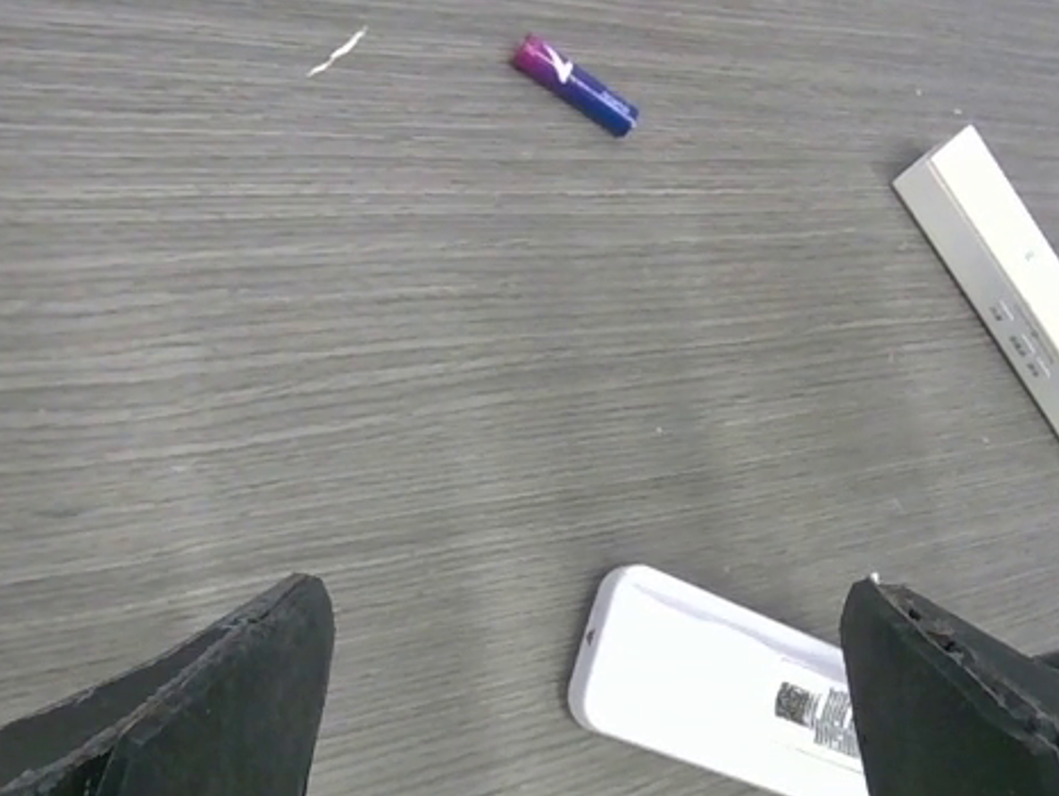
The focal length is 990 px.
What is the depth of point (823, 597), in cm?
33.0
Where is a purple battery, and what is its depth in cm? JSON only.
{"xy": [573, 85], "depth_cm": 31.2}
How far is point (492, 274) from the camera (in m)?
0.296
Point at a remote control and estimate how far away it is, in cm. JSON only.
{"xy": [701, 676], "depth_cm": 28.0}
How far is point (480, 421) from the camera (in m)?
0.285
